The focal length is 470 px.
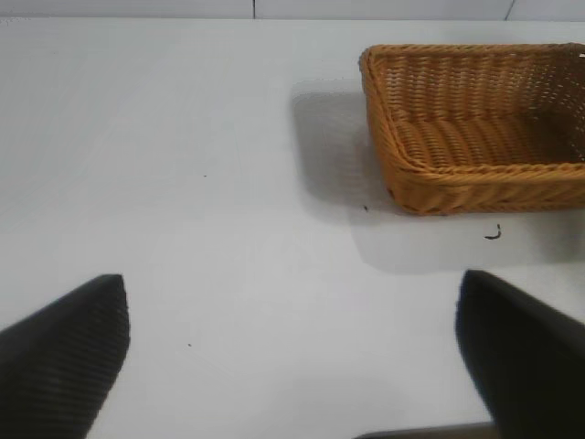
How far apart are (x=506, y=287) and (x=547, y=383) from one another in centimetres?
2.6

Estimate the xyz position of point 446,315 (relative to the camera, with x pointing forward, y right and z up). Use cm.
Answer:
(41.0, 12.8, -9.4)

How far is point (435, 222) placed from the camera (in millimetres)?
472

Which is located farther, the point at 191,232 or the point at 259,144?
the point at 259,144

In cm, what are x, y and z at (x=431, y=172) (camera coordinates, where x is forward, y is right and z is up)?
(38.1, 10.8, 2.8)

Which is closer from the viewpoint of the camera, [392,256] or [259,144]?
[392,256]

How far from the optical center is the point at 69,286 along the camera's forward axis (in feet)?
1.311

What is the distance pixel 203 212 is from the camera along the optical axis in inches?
18.06

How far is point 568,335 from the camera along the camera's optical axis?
0.282ft

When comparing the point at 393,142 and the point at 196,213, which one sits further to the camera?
the point at 196,213

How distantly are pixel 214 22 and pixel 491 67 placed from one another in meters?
0.374

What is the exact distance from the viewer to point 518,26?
0.717m

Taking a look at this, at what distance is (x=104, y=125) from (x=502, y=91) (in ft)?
1.485

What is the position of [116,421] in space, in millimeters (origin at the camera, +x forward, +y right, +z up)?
(339, -129, -152)

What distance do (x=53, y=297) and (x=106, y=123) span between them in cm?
21.3

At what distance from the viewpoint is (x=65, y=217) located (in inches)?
17.42

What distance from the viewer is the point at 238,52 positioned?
0.627 metres

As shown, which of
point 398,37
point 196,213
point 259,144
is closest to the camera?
point 196,213

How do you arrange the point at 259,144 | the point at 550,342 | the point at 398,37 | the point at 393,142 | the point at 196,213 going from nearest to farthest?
the point at 550,342 → the point at 393,142 → the point at 196,213 → the point at 259,144 → the point at 398,37

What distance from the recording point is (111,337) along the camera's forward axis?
0.372ft

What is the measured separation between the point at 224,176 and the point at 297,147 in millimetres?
90

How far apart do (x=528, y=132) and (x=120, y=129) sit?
0.464 metres

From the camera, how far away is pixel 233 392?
35.6 cm
